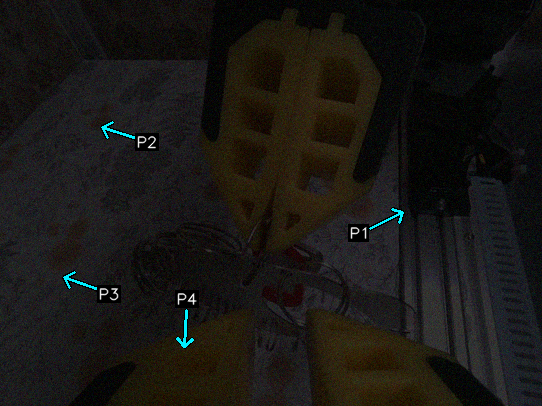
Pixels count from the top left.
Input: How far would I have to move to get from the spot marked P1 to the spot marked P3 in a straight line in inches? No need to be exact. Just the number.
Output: 18
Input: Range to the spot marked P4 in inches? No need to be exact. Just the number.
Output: 3
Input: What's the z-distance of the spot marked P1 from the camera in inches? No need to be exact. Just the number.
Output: 17
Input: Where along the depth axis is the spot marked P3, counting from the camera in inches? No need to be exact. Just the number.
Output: 17
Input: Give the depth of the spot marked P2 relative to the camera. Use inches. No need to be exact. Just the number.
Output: 24
